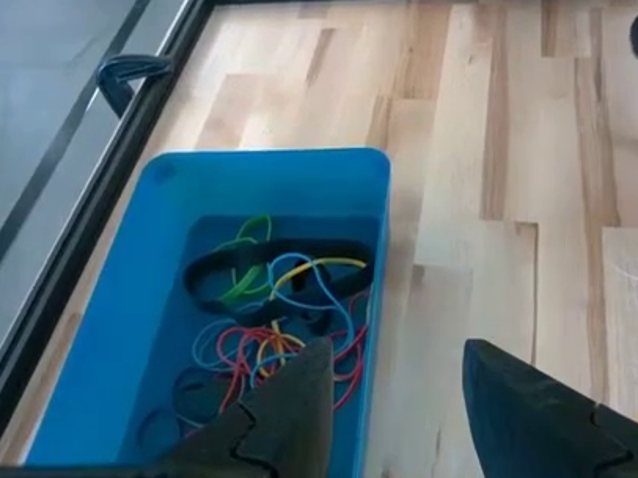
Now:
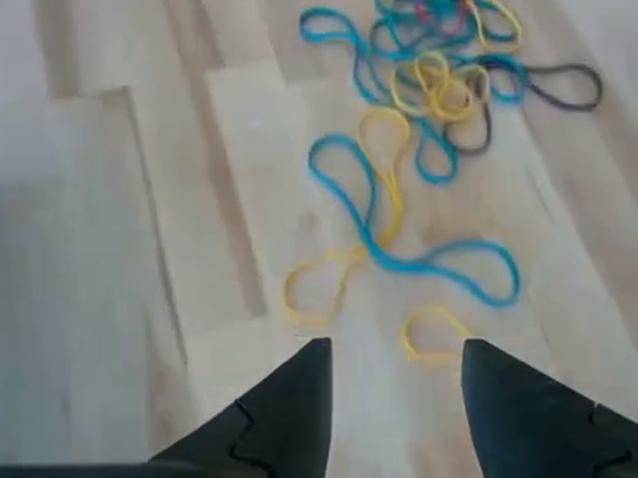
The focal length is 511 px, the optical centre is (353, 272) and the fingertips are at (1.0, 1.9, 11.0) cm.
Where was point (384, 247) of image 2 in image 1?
out of view
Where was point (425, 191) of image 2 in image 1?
out of view
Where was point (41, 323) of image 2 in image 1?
[436, 379]
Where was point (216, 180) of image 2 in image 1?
[591, 316]
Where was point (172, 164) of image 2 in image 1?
[558, 293]
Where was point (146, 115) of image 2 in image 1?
[546, 249]
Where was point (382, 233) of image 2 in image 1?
out of view
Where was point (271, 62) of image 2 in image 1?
out of view
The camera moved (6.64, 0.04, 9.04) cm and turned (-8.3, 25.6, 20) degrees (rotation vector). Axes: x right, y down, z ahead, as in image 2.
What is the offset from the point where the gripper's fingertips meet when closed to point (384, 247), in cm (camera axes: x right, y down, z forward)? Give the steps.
Match in image 1: out of view, so can't triangulate
Estimated depth ≈ 27.2 cm
Right of the camera = (x − centre x) × depth ÷ focal length = (384 − 353) × 27.2 ÷ 511 = 1.7 cm
Down from the camera = (y − centre y) × depth ÷ focal length = (247 − 272) × 27.2 ÷ 511 = -1.3 cm
Offset = (right, down, depth) − fingertips = (1.7, -1.3, 27.2) − (1.0, 1.9, 11.0) = (0.7, -3.2, 16.2) cm
If I closed now, would that point be between the fingertips? no
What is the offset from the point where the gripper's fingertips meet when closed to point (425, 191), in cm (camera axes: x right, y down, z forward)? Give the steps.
Match in image 1: out of view, so can't triangulate
Estimated depth ≈ 28.7 cm
Right of the camera = (x − centre x) × depth ÷ focal length = (425 − 353) × 28.7 ÷ 511 = 4.0 cm
Down from the camera = (y − centre y) × depth ÷ focal length = (191 − 272) × 28.7 ÷ 511 = -4.5 cm
Offset = (right, down, depth) − fingertips = (4.0, -4.5, 28.7) − (1.0, 1.9, 11.0) = (3.0, -6.4, 17.7) cm
If I closed now, would that point be between the fingertips? no
